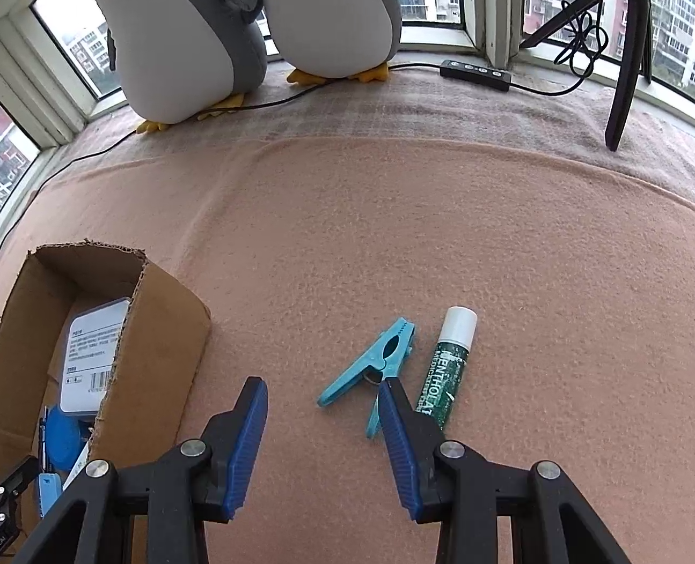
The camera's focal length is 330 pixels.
foreground pick, pixel (51,369) vs the clothespin at (369,369): the clothespin at (369,369)
pixel (422,387) distance from lens: 14.6 cm
the balm tube at (444,365) depth from viewpoint: 13.4 cm
farther target (pixel (414,442), pixel (380,193)): pixel (380,193)
more distant: pixel (371,410) or pixel (442,188): pixel (442,188)
